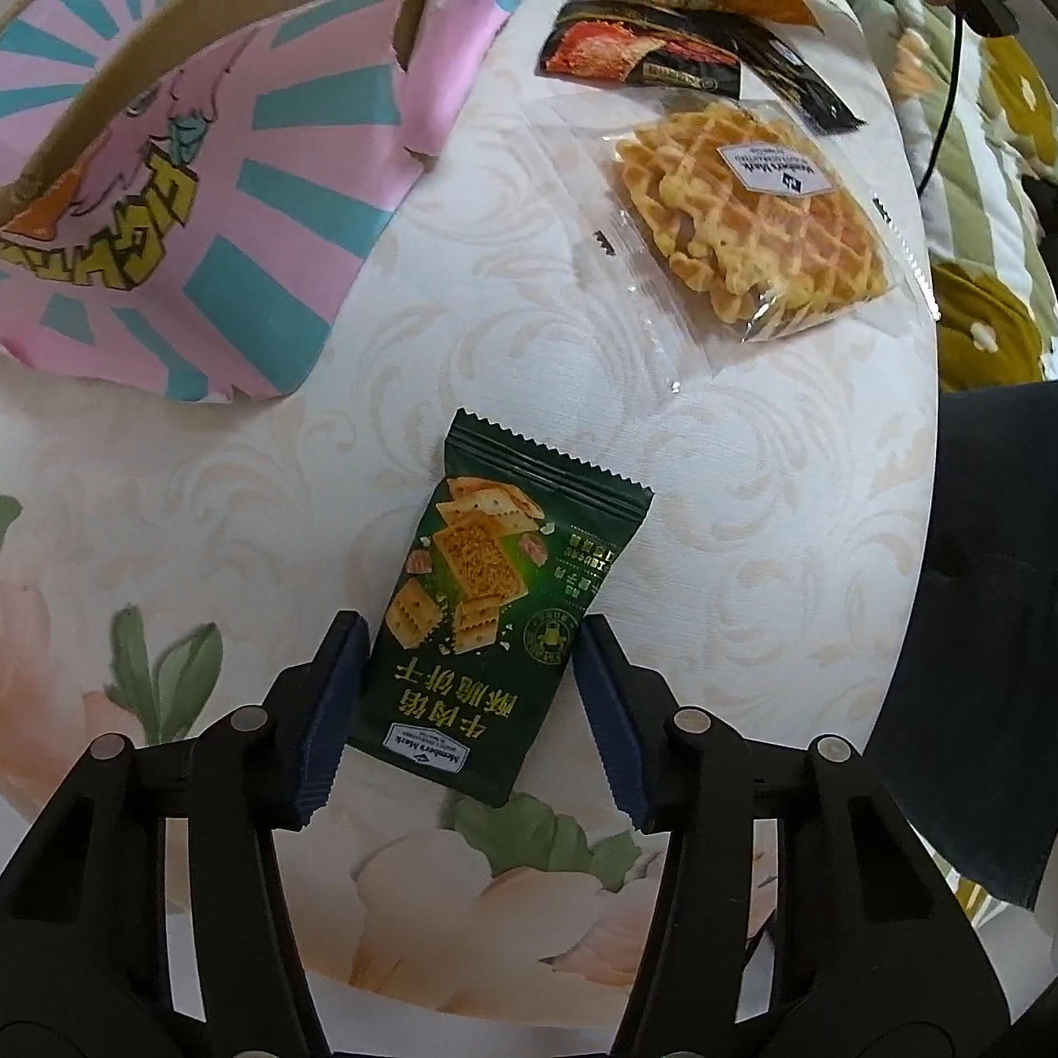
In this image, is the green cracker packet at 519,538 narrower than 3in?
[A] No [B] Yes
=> [B] Yes
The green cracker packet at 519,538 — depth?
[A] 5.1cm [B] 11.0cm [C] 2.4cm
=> [B] 11.0cm
